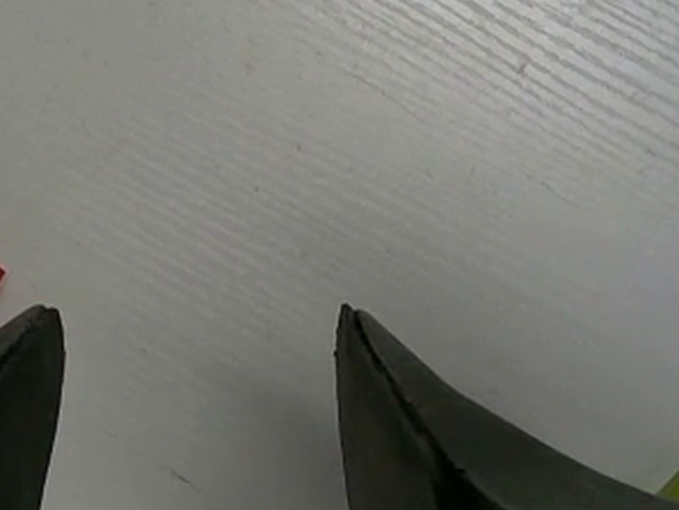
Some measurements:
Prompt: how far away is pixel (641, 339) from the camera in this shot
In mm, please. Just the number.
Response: 254

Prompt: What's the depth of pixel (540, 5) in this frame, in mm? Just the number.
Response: 248

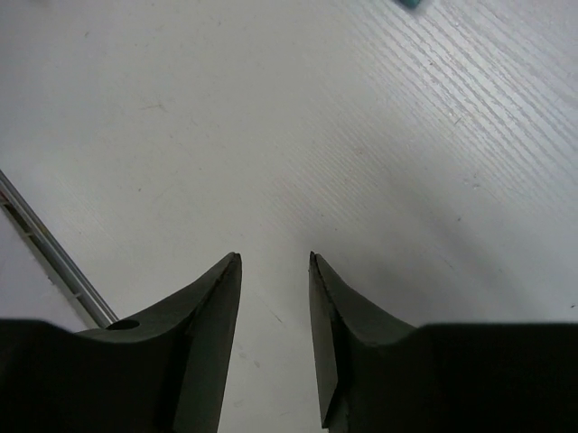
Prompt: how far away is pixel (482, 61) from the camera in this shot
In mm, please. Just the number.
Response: 202

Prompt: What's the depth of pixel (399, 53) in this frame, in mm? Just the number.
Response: 218

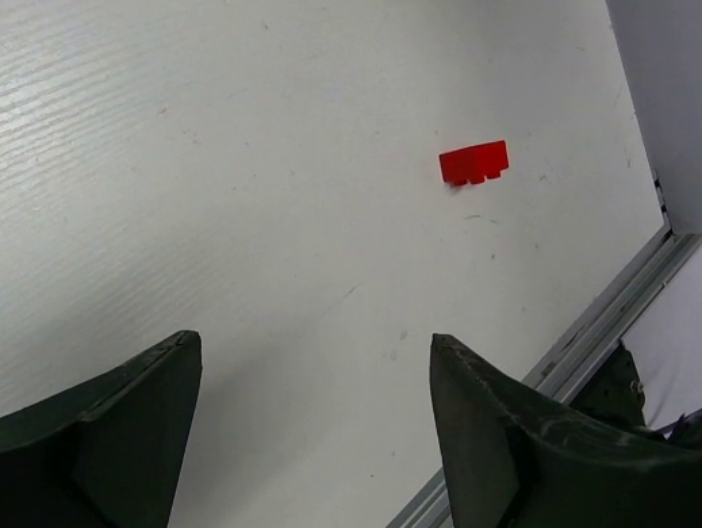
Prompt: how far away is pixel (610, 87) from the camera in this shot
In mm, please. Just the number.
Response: 483

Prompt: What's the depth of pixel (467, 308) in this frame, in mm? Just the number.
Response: 392

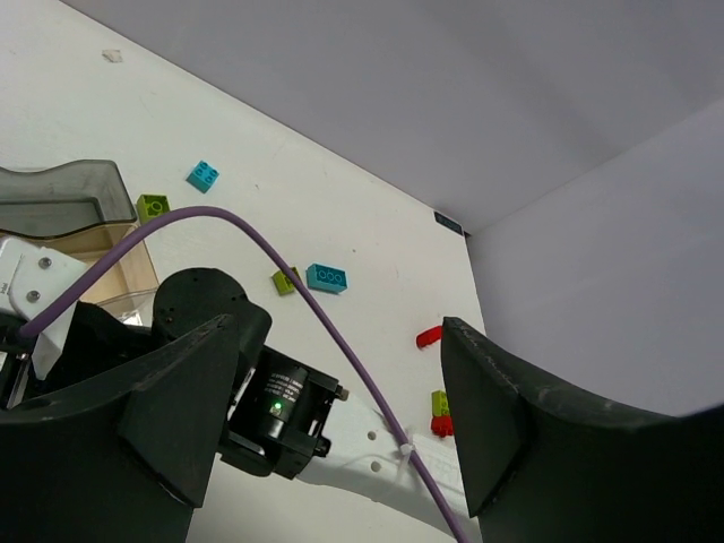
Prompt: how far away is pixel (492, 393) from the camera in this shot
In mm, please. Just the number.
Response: 92

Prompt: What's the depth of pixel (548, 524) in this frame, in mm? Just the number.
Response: 71

